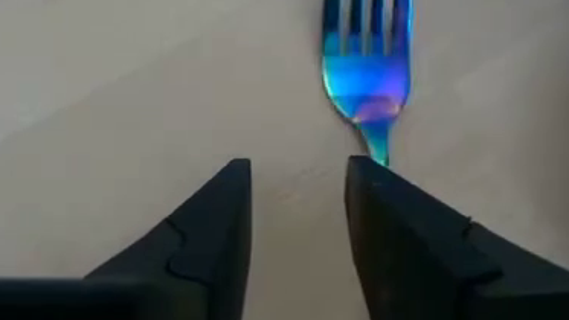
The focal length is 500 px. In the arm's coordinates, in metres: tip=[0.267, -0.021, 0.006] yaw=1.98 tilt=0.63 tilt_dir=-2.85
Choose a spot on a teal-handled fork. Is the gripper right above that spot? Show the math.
Teal-handled fork: pixel (365, 41)
Spot straight below the gripper: (276, 184)
Offset right in the image ≈ 0.023 m
Offset up in the image ≈ 0.036 m
Image right, in the arm's axes = (cos(yaw), sin(yaw)) = (cos(1.98), sin(1.98)) = (-0.398, 0.917)
Image up, in the arm's axes = (-sin(yaw), cos(yaw)) = (-0.917, -0.398)
Move = offset right * image right + offset up * image up = 0.023 * (-0.398, 0.917) + 0.036 * (-0.917, -0.398) = (-0.042, 0.007) m
Goal = tip + move = (0.267, -0.021) + (-0.042, 0.007) = (0.225, -0.014) m
Length of the move = sqrt((-0.042)^2 + 0.007^2) = 0.043 m
Lined up (within 0.02 m)? 0.043 >= 0.02, so no
